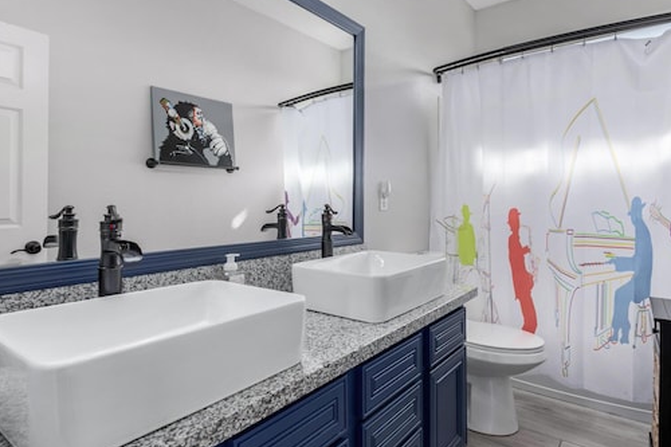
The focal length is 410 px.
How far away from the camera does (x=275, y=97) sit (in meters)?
1.54

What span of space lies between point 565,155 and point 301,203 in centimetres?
156

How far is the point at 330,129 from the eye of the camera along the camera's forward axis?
5.85 feet

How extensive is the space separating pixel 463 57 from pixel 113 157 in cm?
258

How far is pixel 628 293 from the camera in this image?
6.69 ft

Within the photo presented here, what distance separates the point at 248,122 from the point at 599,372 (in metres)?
2.19

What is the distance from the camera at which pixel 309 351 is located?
1.03m

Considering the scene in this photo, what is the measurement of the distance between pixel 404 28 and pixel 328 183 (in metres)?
1.11

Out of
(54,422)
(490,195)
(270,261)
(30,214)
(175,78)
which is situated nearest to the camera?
(54,422)

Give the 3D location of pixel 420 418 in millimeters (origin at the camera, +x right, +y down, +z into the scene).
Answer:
(295, 662, 1419)

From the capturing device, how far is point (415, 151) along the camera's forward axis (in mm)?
2460

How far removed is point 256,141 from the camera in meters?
1.46

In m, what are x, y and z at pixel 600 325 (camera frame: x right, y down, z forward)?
(1.42, 0.54, 2.13)

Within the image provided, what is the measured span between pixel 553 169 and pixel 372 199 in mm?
1088

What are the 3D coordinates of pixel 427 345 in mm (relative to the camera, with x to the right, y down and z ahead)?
(324, 423, 1433)

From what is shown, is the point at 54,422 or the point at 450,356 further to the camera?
the point at 450,356

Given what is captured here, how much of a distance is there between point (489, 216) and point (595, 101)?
852mm

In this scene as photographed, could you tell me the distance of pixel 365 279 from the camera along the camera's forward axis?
48.4 inches

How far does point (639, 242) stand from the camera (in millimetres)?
1990

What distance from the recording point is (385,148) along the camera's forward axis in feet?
7.05

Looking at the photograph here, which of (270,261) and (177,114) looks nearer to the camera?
(177,114)

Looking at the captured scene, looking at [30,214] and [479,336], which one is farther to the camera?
[479,336]

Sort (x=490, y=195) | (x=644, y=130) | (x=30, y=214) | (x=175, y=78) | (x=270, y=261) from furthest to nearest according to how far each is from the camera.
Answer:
(x=490, y=195) → (x=644, y=130) → (x=270, y=261) → (x=175, y=78) → (x=30, y=214)
